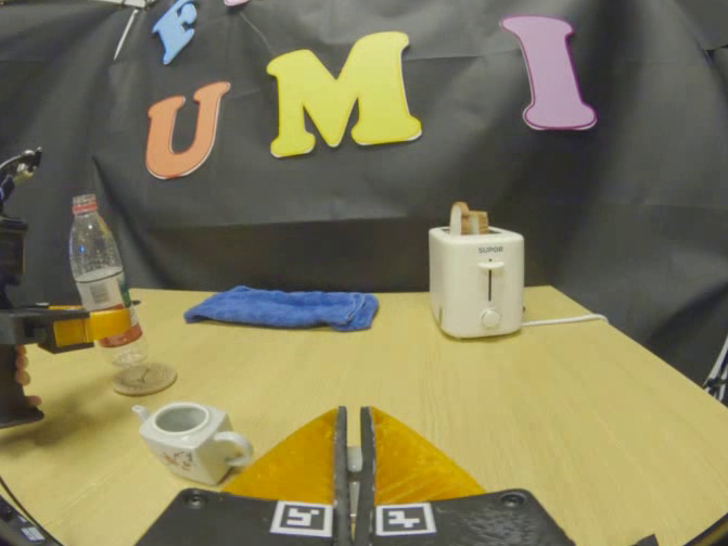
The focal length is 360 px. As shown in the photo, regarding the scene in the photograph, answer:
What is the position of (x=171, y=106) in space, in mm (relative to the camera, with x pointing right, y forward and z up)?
(-606, 848, 586)

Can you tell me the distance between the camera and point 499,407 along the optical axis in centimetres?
29.9

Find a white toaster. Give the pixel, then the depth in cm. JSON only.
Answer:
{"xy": [475, 281], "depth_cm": 45.4}

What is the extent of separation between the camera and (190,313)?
1.969 feet

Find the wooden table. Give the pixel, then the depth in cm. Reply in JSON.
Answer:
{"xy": [529, 401], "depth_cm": 29.9}

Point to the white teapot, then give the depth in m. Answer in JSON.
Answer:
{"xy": [188, 439], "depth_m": 0.184}

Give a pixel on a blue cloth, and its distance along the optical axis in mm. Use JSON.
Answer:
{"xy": [280, 306], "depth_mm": 632}

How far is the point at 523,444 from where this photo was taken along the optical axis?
9.22 inches

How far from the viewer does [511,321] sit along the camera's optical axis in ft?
1.522

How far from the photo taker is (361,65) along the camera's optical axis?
0.651m

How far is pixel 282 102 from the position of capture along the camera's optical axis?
735 mm

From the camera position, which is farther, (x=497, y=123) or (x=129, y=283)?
(x=129, y=283)

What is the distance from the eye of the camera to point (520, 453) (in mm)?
223

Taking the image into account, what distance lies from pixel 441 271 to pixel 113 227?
1.076m

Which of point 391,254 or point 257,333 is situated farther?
point 391,254

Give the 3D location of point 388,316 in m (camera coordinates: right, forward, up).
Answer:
(0.045, 0.616, -0.089)

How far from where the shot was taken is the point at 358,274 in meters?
0.751

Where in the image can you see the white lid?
(353,458)

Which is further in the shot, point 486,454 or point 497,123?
point 497,123

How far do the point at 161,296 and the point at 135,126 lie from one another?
69.1 centimetres

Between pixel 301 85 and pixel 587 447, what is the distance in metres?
0.908

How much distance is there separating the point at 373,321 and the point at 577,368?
1.129ft
